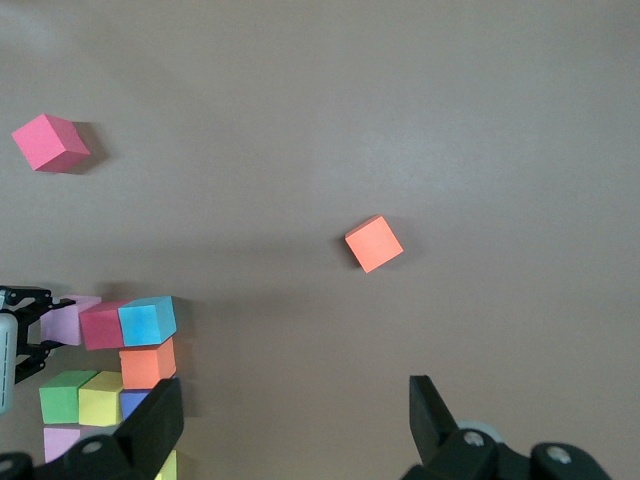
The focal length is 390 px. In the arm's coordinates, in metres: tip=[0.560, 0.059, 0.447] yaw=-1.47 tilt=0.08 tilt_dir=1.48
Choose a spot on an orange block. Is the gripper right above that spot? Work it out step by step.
Orange block: at (372, 240)
Spot straight below the gripper: (334, 250)
Offset right in the picture ≈ 0.057 m
Offset up in the picture ≈ 0.020 m
Picture right, in the arm's axes = (cos(yaw), sin(yaw)) = (cos(-1.47), sin(-1.47)) = (0.101, -0.995)
Picture up, in the arm's axes = (-sin(yaw), cos(yaw)) = (0.995, 0.101)
Move = offset right · picture right + offset up · picture up = 0.057 · (0.101, -0.995) + 0.020 · (0.995, 0.101) = (0.026, -0.055) m
Target = tip + move = (0.560, 0.059) + (0.026, -0.055) = (0.586, 0.004) m
Distance to move = √(0.026² + (-0.055)²) = 0.061 m
Lined up (within 0.02 m)? 0.061 ≥ 0.02, so no
